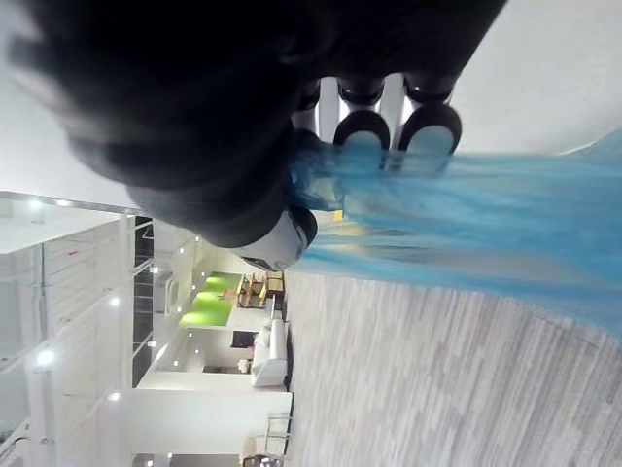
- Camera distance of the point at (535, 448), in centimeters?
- 75.7 centimeters
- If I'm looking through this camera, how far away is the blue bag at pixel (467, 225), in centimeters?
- 9.1 centimeters
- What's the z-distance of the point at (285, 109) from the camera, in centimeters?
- 6.1 centimeters
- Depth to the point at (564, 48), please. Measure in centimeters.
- 39.2 centimeters
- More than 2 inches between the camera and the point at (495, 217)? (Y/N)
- Y
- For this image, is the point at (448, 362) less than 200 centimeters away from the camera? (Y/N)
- Y
